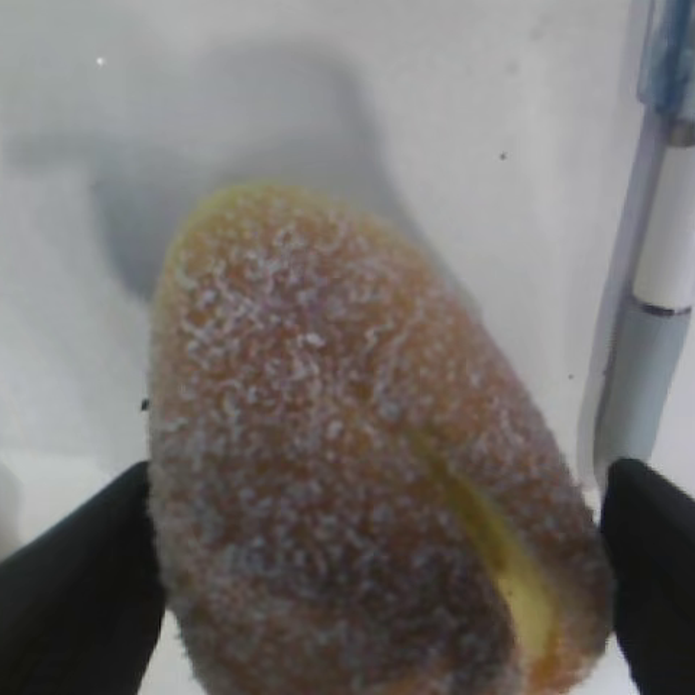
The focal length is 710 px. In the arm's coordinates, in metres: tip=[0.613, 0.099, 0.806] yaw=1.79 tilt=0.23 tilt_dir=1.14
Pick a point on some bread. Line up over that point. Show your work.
Bread: at (375, 527)
Where the gripper would land: (362, 417)
Offset right in the image ~ -0.008 m
Offset up in the image ~ 0.025 m (measured parallel to the ground, though from here the point appears below the landing spot)
Image right, in the arm's axes = (cos(yaw), sin(yaw)) = (cos(1.79), sin(1.79)) = (-0.217, 0.976)
Image up, in the arm's axes = (-sin(yaw), cos(yaw)) = (-0.976, -0.217)
Move = offset right * image right + offset up * image up = -0.008 * (-0.217, 0.976) + 0.025 * (-0.976, -0.217) = (-0.023, -0.013) m
Target = tip + move = (0.613, 0.099) + (-0.023, -0.013) = (0.590, 0.086) m
Length of the move = sqrt((-0.023)**2 + (-0.013)**2) = 0.026 m
Lined up before moving (within 0.02 m)? 0.026 >= 0.02, so no
